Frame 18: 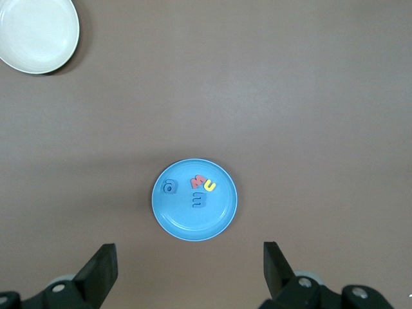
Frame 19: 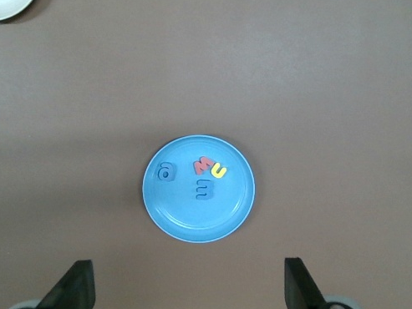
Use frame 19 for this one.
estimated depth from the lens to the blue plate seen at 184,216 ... 60 centimetres.
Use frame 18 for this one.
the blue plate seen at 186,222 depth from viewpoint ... 60 centimetres.
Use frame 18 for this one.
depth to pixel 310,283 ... 10 centimetres.
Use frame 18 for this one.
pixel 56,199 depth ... 59 centimetres.
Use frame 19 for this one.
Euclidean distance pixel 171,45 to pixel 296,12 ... 22 centimetres.
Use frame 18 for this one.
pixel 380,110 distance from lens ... 58 centimetres.
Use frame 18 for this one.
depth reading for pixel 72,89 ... 56 centimetres.
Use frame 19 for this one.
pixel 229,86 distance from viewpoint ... 56 centimetres.
